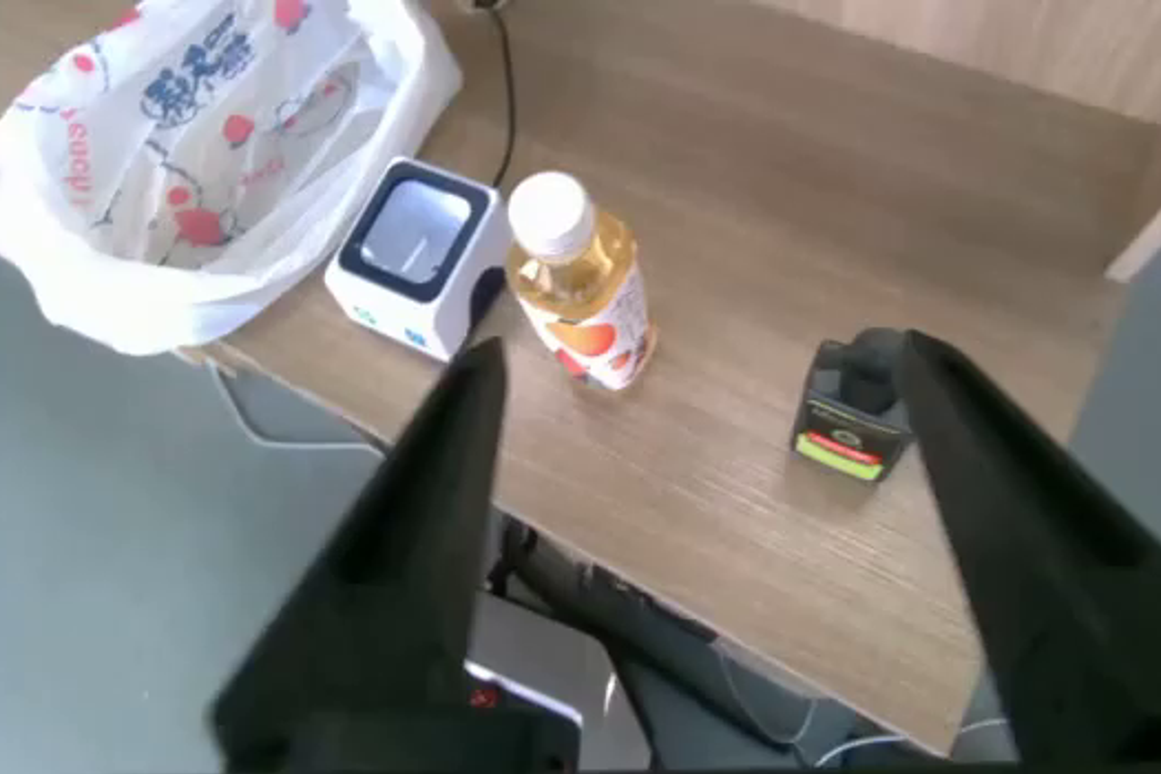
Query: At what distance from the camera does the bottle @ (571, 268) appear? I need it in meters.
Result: 0.360 m
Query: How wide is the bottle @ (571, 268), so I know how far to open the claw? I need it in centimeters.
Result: 6.8 cm
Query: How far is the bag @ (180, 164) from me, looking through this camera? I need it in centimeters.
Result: 59.6 cm
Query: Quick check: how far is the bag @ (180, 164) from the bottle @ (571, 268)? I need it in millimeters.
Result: 437 mm
